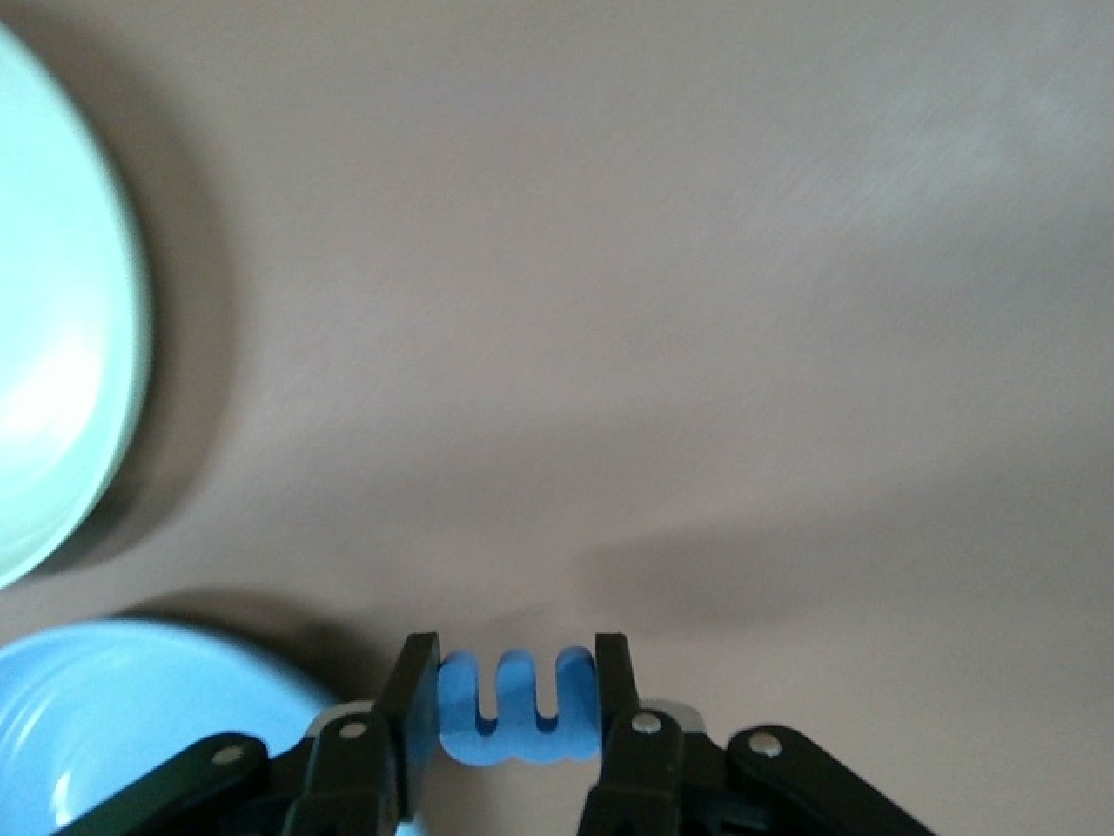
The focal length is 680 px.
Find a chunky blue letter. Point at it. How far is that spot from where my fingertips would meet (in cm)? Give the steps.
Where the fingertips would meet: pixel (516, 666), depth ≈ 16.4 cm
Chunky blue letter: pixel (516, 711), depth ≈ 14.3 cm
Ahead = object depth - fingertip depth = 14.3 - 16.4 = -2.1 cm
Right of the fingertips ≈ 0.1 cm
Down from the fingertips ≈ 0.2 cm
Distance = √(ahead² + right² + down²) = √((-2.1)² + 0.1² + 0.2²) = 2.1 cm
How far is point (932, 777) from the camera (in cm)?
20.9
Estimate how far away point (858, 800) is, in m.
0.094
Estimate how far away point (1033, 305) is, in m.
0.189
